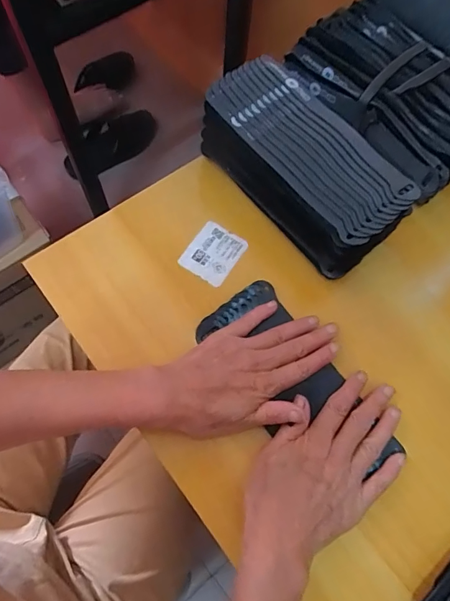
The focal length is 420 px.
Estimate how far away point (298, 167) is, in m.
0.369
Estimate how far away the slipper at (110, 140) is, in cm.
105.2
